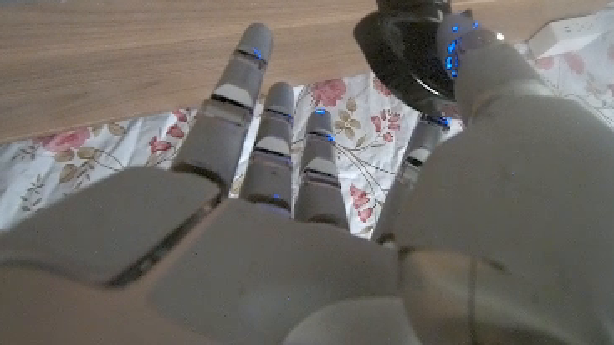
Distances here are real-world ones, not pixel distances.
range the spot at (46, 44) to the spot at (236, 20)	17.3 centimeters
range the spot at (149, 2) to the spot at (5, 4)	10.0 centimeters
range the spot at (509, 2) to the spot at (370, 148)	31.8 centimeters
